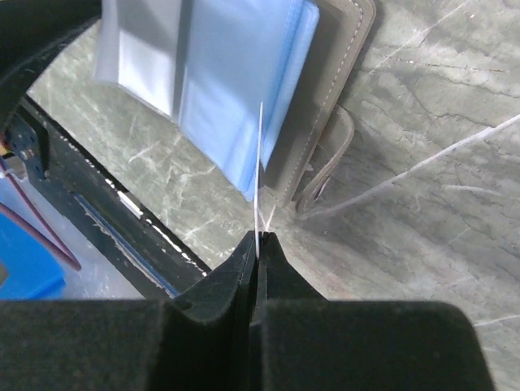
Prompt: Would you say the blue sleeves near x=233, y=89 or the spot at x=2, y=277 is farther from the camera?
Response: The blue sleeves near x=233, y=89.

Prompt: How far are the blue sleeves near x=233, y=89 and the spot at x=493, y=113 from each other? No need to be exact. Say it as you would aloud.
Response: Ten centimetres.

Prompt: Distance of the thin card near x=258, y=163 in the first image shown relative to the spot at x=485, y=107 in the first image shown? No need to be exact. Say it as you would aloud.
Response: Nine centimetres.

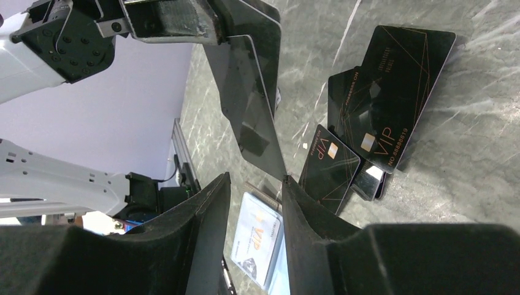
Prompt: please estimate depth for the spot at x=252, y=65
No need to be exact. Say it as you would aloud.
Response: Twelve centimetres.

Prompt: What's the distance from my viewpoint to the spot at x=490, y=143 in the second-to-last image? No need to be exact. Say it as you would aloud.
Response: Twelve centimetres.

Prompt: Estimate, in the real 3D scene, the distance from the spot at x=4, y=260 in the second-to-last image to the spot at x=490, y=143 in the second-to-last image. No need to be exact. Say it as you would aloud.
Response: Fifty-nine centimetres.

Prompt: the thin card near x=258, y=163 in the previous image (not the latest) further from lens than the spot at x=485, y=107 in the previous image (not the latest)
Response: Yes.

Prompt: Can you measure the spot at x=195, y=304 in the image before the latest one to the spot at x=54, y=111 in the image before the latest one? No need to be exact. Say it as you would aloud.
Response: Thirty-one centimetres.

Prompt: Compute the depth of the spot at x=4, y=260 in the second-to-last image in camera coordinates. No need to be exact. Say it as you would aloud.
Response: Fifty centimetres.

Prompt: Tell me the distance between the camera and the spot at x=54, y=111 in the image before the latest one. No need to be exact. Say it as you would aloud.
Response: Thirty-two centimetres.

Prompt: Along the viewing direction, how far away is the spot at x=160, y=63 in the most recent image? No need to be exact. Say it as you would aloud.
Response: Sixty-eight centimetres.

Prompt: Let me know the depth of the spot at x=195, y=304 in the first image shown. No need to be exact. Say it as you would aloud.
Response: Eight centimetres.

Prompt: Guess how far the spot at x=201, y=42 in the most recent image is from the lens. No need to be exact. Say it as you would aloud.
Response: Fourteen centimetres.

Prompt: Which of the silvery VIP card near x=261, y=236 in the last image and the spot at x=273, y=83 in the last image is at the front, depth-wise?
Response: The spot at x=273, y=83 in the last image.

